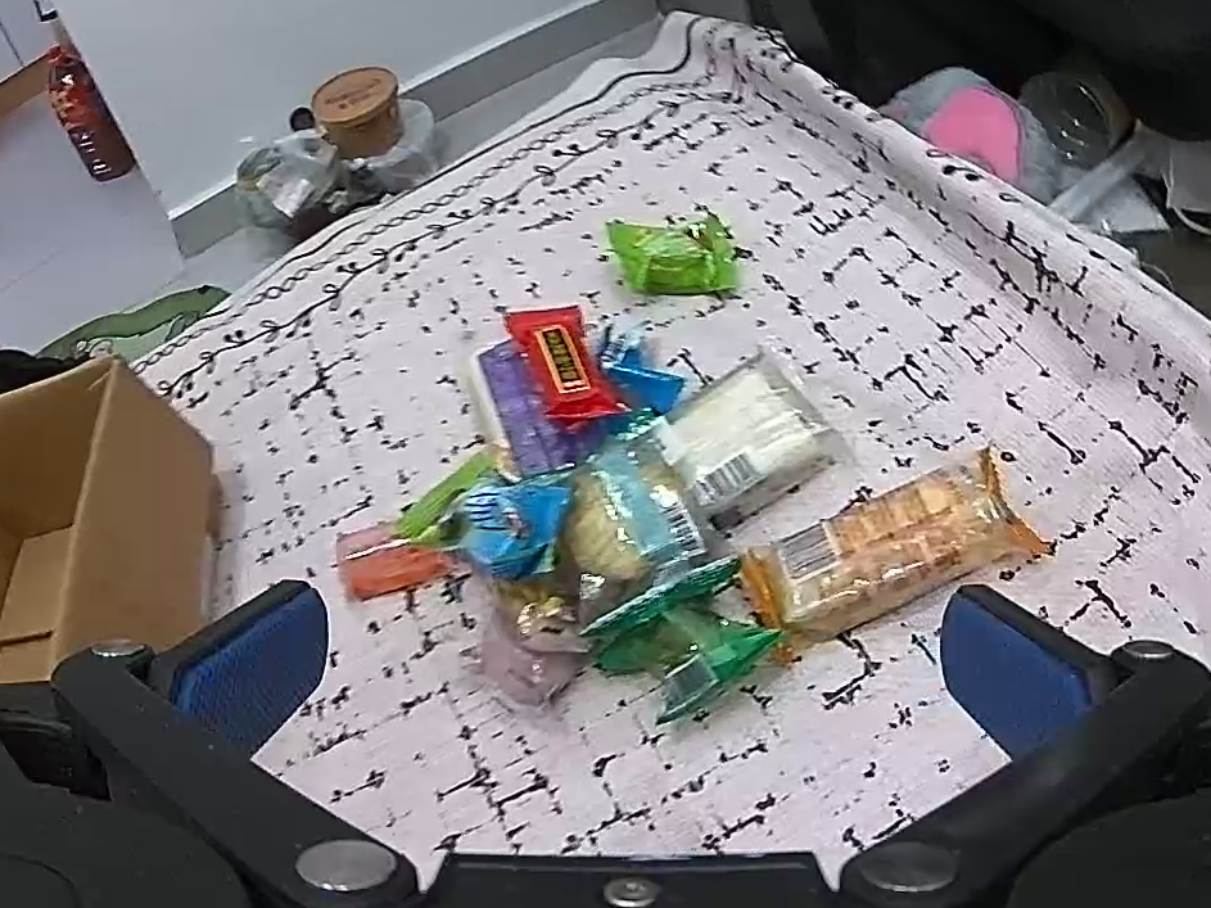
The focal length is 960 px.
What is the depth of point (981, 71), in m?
0.483
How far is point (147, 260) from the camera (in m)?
1.443
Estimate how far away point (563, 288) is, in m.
0.473
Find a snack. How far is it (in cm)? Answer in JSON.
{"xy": [835, 576], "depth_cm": 31.9}
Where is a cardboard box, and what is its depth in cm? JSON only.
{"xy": [50, 518], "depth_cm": 44.5}
